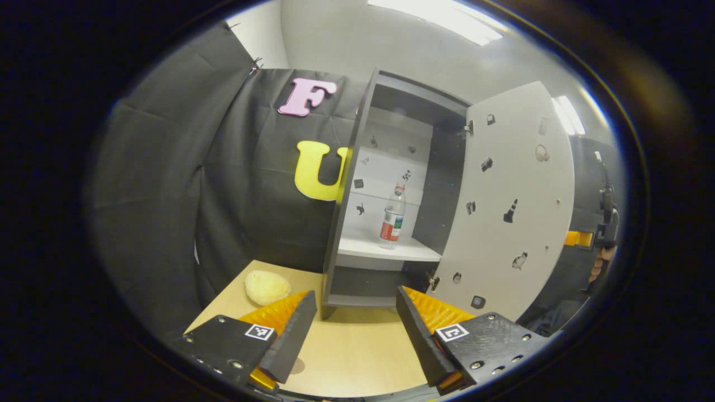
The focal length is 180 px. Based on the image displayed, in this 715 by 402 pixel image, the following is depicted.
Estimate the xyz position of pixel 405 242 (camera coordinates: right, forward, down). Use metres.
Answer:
(0.205, 0.690, 0.177)

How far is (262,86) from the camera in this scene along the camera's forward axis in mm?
753

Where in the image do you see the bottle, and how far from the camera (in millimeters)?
[393,218], 556 millimeters

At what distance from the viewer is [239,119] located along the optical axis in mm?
734

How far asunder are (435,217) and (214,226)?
3.545ft

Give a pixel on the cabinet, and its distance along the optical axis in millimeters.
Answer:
[357,185], 780 millimeters

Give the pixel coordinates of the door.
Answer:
(516, 196)

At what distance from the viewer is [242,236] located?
0.811 metres

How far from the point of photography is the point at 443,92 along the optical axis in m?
0.465

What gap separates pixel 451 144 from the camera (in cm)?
60.4

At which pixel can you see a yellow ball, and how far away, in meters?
(267,287), 0.498 meters

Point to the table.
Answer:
[346, 358]

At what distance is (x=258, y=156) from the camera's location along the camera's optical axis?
78.8 centimetres

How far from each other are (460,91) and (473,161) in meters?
1.488

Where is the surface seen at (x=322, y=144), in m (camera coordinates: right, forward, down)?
(-0.167, 0.859, -0.345)

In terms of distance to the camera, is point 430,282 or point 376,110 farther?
point 376,110

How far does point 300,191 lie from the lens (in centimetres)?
84.1

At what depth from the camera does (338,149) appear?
885mm

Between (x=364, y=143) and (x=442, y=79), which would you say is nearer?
(x=364, y=143)

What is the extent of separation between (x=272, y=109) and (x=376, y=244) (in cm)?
94.3

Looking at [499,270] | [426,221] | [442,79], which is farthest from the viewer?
[442,79]

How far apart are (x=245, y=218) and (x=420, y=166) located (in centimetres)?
92.8
